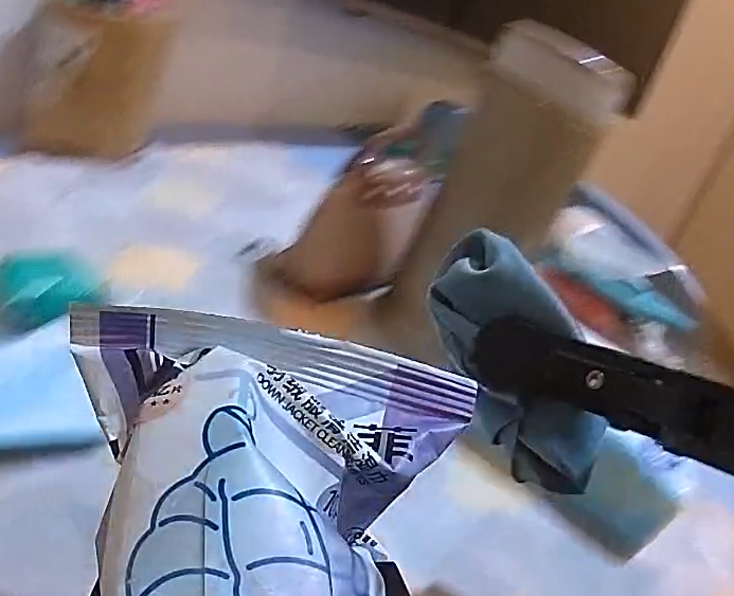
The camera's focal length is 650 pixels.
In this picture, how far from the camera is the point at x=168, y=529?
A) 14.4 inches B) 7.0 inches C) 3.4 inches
C

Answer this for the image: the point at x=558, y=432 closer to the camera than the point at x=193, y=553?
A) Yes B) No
B

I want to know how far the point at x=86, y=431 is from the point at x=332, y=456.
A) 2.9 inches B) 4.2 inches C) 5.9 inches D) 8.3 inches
C

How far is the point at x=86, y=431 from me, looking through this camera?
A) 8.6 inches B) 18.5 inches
A

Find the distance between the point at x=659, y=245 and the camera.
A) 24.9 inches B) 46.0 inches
A

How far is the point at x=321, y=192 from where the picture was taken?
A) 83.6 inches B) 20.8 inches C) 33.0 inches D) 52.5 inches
B

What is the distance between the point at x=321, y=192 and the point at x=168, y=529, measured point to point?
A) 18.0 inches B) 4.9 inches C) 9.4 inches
A

